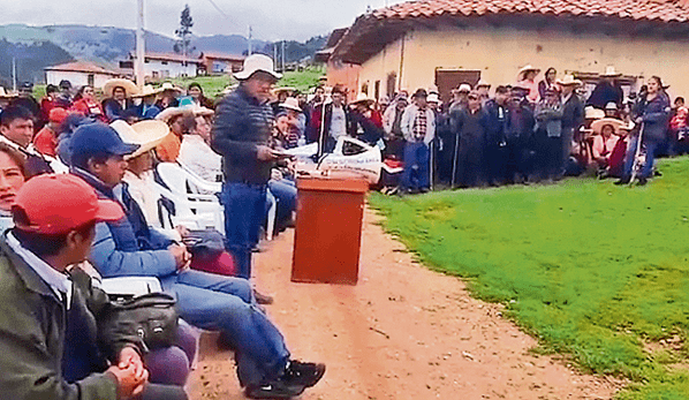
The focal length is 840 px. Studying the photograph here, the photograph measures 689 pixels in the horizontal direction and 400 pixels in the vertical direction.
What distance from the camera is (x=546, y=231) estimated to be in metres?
9.10

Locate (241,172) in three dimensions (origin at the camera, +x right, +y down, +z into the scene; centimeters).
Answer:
(-71, -19, 574)

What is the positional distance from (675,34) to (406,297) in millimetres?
11894

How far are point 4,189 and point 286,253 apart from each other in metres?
4.47

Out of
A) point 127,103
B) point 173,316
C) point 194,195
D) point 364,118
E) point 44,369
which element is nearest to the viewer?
point 44,369

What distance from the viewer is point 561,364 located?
5240 millimetres

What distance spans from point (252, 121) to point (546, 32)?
11251 mm

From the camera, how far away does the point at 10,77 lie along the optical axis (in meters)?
48.2

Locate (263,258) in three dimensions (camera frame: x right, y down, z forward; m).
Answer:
(-0.73, 0.53, 7.57)

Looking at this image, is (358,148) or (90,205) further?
(358,148)

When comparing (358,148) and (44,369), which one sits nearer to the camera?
(44,369)

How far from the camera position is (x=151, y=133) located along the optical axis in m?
5.34

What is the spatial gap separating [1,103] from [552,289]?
19.6 ft

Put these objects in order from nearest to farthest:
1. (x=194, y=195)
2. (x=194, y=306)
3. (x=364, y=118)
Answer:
1. (x=194, y=306)
2. (x=194, y=195)
3. (x=364, y=118)

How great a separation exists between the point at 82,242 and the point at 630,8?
1547cm

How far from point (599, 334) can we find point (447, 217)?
443 centimetres

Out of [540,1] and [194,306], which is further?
[540,1]

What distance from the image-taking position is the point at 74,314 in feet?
8.89

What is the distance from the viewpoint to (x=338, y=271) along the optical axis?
6736 millimetres

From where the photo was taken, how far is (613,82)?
50.2 ft

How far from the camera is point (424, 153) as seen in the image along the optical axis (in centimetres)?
1233

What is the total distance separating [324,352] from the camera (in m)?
5.22

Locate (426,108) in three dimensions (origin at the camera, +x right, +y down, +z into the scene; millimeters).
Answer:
(1189, -1314, 12124)
